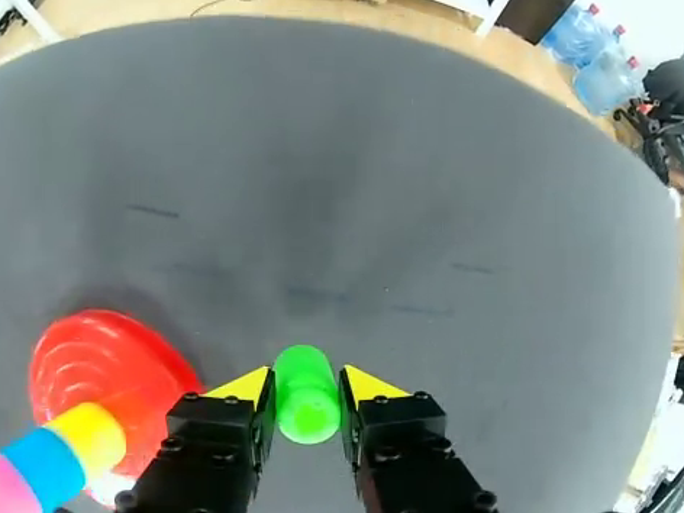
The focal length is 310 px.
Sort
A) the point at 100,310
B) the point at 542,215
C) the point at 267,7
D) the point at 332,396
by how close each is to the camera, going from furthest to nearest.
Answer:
the point at 267,7, the point at 542,215, the point at 100,310, the point at 332,396

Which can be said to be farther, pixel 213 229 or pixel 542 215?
pixel 542 215

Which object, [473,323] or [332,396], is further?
[473,323]

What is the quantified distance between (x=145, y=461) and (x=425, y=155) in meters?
0.28

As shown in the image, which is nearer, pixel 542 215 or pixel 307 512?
pixel 307 512

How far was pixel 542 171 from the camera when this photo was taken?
20.6 cm

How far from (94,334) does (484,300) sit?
0.851 feet

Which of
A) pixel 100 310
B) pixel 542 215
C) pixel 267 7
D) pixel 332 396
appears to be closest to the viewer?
pixel 332 396

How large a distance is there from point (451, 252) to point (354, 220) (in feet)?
0.22

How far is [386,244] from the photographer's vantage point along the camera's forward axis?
0.618 feet

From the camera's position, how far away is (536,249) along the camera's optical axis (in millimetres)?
199

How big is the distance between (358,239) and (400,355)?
0.08 m

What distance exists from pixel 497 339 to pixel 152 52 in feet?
1.19

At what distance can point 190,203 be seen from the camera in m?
0.18

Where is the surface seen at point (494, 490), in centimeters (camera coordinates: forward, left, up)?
(17.9, -13.6, -19.7)

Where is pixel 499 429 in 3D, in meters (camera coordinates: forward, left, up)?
(0.185, -0.123, -0.131)

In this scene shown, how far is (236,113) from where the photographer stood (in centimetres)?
18.7

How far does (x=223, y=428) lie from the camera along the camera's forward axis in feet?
0.23

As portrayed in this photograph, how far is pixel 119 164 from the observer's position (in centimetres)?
17.6

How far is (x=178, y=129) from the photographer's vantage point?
182 mm

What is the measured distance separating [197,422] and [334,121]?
18.8 centimetres

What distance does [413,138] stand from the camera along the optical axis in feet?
0.64

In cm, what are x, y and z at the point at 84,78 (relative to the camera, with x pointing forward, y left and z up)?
(17.8, 24.3, 17.6)
